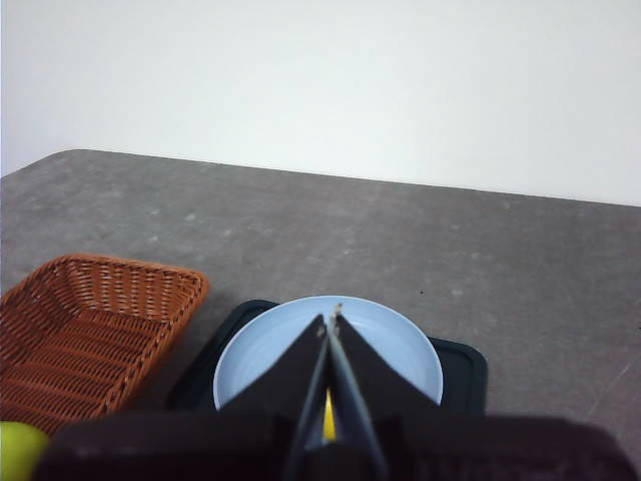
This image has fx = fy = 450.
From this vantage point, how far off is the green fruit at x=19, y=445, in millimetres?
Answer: about 313 mm
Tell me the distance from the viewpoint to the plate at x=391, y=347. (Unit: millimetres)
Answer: about 440 mm
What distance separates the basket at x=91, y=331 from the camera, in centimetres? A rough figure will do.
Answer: about 48 cm
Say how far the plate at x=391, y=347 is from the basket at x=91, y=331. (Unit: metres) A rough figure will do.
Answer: about 0.31 m
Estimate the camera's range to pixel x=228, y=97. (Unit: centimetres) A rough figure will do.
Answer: about 81 cm
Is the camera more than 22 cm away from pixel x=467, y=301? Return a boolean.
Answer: true
